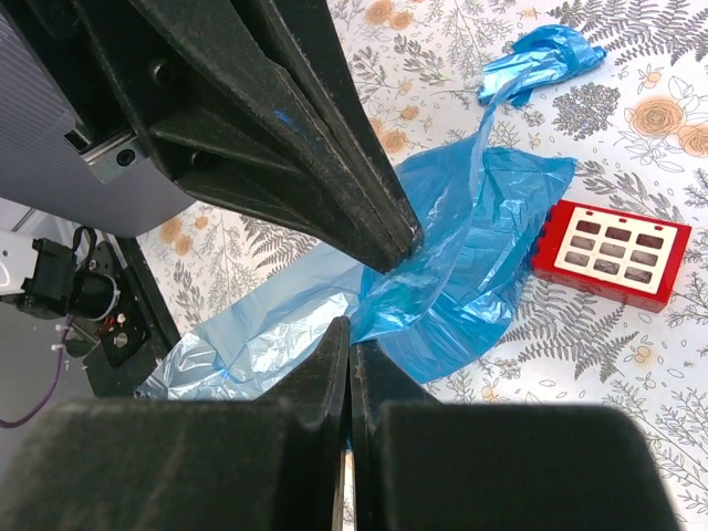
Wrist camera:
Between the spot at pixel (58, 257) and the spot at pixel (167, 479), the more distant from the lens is the spot at pixel (58, 257).
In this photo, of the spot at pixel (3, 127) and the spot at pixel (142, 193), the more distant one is the spot at pixel (142, 193).
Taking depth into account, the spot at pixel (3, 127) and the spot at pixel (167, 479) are 51.9 centimeters apart.
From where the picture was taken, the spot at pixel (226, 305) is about 52.1 centimeters away.
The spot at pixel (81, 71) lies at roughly 11.8 centimeters from the camera.
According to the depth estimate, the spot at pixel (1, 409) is 63.8 centimeters from the camera.
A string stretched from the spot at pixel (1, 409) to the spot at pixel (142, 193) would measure 40.7 centimeters.
